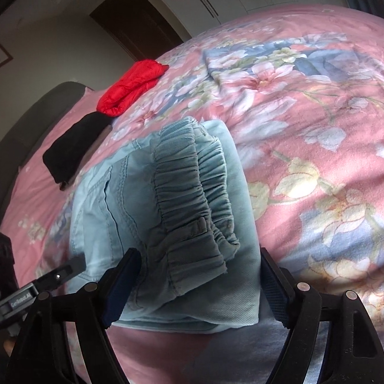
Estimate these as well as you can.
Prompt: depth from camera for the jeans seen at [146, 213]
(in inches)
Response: 4.5 inches

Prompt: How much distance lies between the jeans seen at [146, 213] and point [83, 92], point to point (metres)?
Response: 1.640 metres

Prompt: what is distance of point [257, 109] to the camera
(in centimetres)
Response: 16.9 centimetres

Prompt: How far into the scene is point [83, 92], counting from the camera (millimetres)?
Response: 1182 millimetres

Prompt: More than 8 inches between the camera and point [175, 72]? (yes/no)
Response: yes

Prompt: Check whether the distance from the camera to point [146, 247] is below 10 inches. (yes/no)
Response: yes

